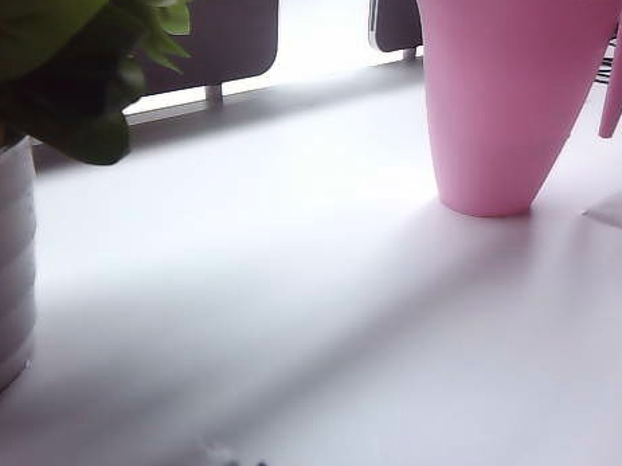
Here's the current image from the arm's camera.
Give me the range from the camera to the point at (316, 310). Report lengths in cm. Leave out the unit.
40.0

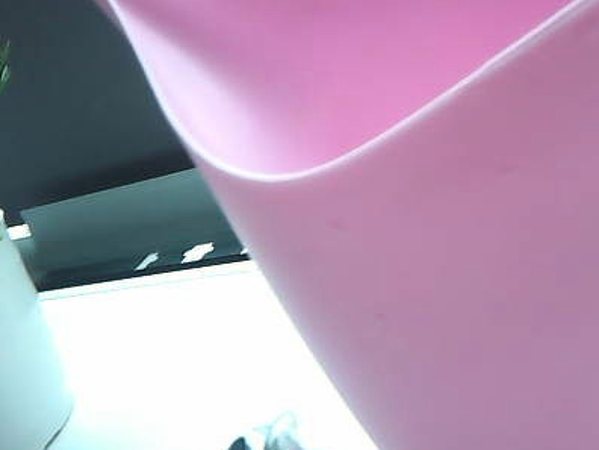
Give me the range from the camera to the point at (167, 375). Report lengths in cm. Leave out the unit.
47.4

